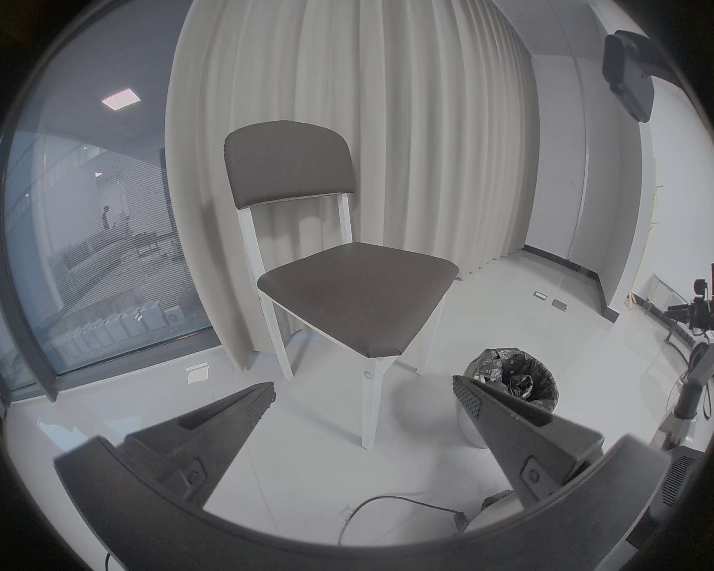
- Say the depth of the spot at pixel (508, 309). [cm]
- approximately 101.4 cm
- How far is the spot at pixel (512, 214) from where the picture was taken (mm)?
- approximately 1558 mm
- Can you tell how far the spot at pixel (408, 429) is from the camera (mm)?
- approximately 494 mm
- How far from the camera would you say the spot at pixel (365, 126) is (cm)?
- approximately 55.7 cm
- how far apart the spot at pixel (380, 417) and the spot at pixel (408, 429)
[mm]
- approximately 94 mm
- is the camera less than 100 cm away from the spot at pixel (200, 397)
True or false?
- true
